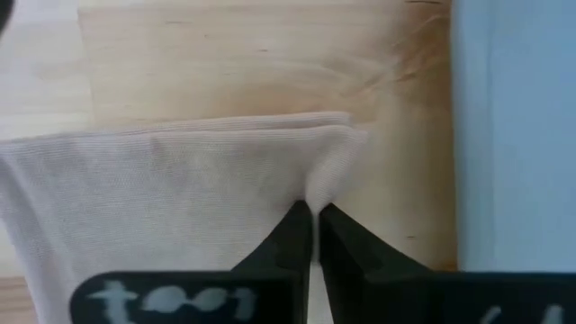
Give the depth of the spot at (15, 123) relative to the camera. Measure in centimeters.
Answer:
11.1 centimetres
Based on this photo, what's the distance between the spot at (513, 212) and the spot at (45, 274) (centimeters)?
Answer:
19.0 centimetres
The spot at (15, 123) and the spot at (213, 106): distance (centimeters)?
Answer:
7.7 centimetres
